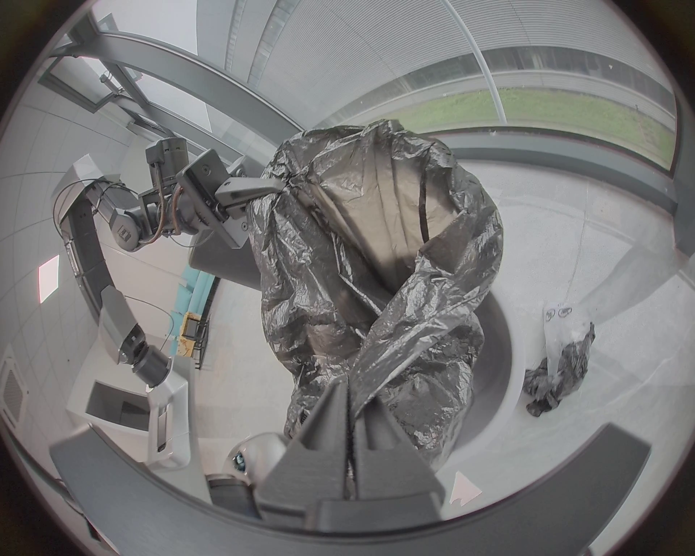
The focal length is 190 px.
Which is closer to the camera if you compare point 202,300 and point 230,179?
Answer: point 230,179
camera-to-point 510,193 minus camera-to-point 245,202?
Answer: 0.169 m
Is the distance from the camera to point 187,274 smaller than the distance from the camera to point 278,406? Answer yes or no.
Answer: no
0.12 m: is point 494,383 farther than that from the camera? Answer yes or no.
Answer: yes
